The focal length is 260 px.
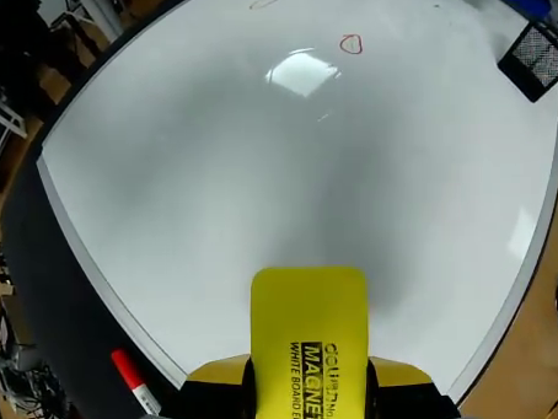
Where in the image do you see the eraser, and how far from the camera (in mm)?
[307,370], 81 mm

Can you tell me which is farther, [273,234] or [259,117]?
[259,117]

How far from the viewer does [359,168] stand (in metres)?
0.19

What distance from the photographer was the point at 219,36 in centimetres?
26.0

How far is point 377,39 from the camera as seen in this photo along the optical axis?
0.755 ft

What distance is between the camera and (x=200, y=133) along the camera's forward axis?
21.7cm

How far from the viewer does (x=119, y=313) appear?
0.597ft

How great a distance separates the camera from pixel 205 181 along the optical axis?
0.20 metres

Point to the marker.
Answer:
(137, 381)

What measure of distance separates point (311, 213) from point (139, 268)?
0.482ft

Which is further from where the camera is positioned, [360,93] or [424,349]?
[360,93]

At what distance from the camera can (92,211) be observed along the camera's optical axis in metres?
0.21

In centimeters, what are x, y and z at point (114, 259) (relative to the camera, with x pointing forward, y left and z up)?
(19.6, 14.9, -3.8)

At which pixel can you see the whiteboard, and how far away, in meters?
(278, 155), 0.199 meters

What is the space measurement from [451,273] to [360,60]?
0.701 ft

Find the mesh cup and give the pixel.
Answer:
(537, 55)

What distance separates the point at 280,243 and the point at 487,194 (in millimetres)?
180

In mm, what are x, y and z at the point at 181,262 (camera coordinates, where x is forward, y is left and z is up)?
(186, 76, -38)

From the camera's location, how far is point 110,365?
0.561 ft

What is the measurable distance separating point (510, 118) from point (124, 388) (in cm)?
47.8

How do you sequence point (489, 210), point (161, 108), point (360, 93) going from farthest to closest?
point (161, 108)
point (360, 93)
point (489, 210)
